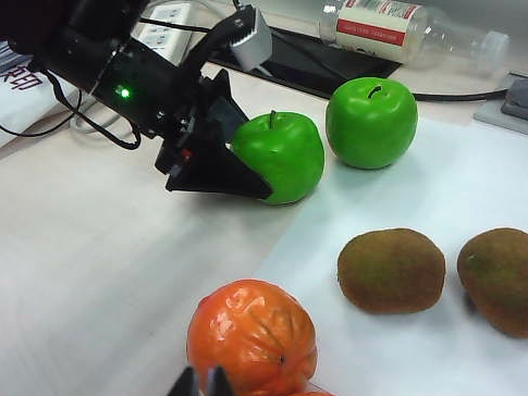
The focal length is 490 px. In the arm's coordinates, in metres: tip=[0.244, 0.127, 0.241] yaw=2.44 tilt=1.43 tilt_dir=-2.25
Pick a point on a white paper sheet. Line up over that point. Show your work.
White paper sheet: at (406, 184)
Spot straight below the gripper: below the picture
Error right in the picture ≈ 0.114 m
Error up in the picture ≈ 0.288 m
Picture right, in the arm's axes = (cos(yaw), sin(yaw)) = (cos(2.44), sin(2.44)) = (-0.764, 0.645)
Picture up, in the arm's axes = (-sin(yaw), cos(yaw)) = (-0.645, -0.764)
Move = error right × picture right + error up × picture up = 0.114 × (-0.764, 0.645) + 0.288 × (-0.645, -0.764) = (-0.273, -0.147) m
Target = tip + move = (0.244, 0.127) + (-0.273, -0.147) = (-0.029, -0.020) m
Distance to move = √((-0.273)² + (-0.147)²) = 0.310 m
Lined up to begin with (within 0.02 m)? 0.310 ≥ 0.02, so no
